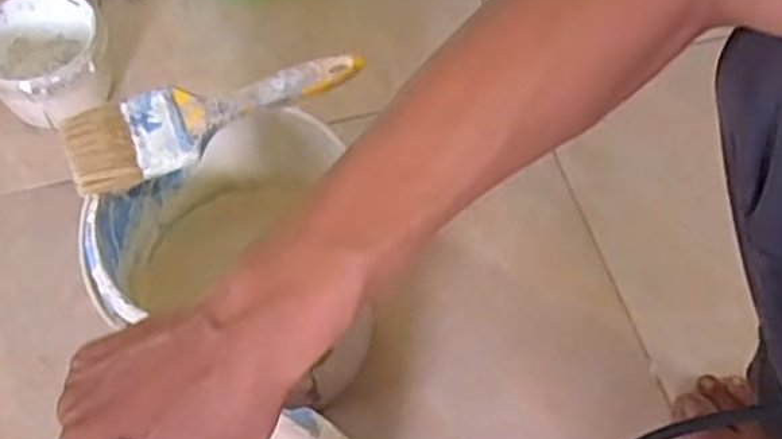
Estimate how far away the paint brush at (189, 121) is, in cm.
52.9
